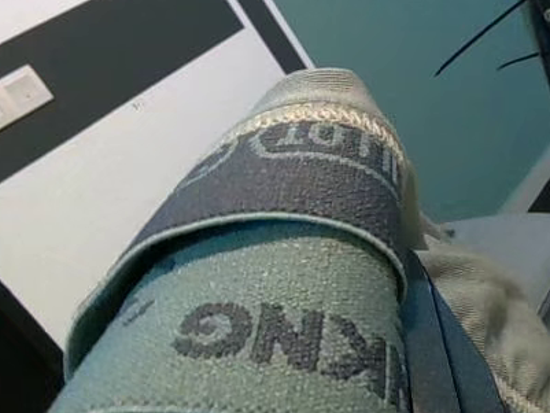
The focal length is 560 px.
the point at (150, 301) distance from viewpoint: 6.9 cm
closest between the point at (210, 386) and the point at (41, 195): The point at (210, 386)
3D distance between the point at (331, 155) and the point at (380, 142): 1.7 cm
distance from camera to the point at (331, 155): 7.9 cm
